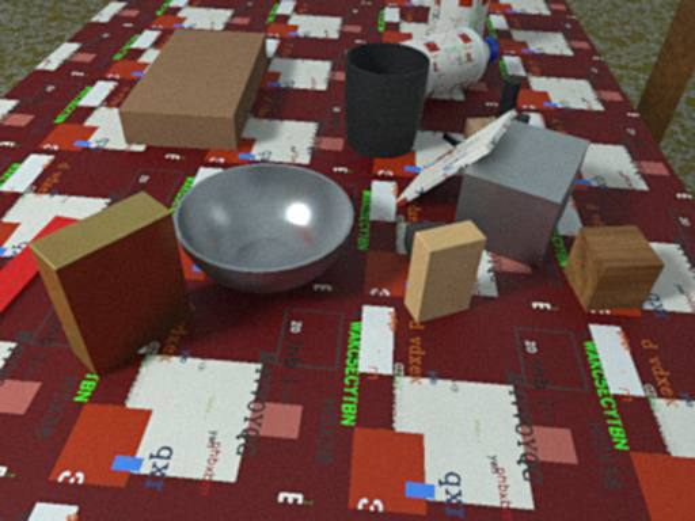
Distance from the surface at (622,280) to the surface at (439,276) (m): 0.139
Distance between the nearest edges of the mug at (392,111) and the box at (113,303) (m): 0.252
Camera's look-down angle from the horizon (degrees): 42
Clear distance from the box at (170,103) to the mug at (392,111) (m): 0.107
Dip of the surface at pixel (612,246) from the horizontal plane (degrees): 0
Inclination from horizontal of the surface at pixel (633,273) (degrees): 89
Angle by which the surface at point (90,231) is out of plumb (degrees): 90
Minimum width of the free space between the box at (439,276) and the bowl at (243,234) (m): 0.049
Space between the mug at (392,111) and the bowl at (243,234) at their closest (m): 0.114
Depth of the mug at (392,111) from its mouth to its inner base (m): 0.086
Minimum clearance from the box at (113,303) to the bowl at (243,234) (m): 0.012
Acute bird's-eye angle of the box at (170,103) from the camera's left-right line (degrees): 88
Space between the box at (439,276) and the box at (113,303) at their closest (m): 0.156
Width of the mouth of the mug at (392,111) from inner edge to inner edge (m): 0.078
